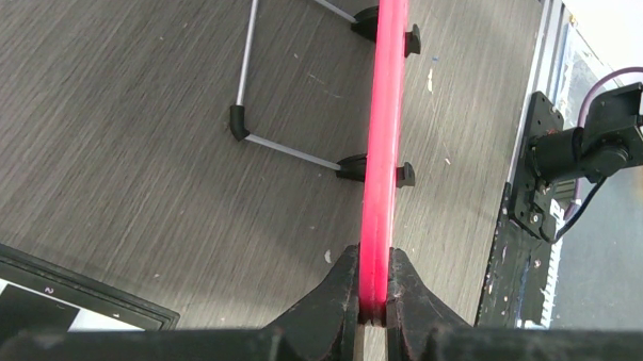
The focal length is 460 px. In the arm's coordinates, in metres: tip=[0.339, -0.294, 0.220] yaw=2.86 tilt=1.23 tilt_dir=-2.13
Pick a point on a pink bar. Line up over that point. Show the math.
Pink bar: at (378, 216)
Going straight down, the gripper lands at: (187, 290)
Error right in the picture ~ -0.026 m (as if seen from straight overhead; perspective puts the point's pixel right of the landing spot)
Error up in the picture ~ 0.003 m
Picture right, in the arm's axes = (cos(yaw), sin(yaw)) = (cos(2.86), sin(2.86)) = (-0.961, 0.278)
Picture up, in the arm's axes = (-sin(yaw), cos(yaw)) = (-0.278, -0.961)
Move = error right * picture right + error up * picture up = -0.026 * (-0.961, 0.278) + 0.003 * (-0.278, -0.961) = (0.024, -0.010) m
New position = tip + move = (0.339, -0.294) + (0.024, -0.010) = (0.363, -0.304) m
Distance to move = sqrt(0.024**2 + (-0.010)**2) = 0.026 m
Lined up before the move (within 0.02 m)? 0.026 >= 0.02, so no
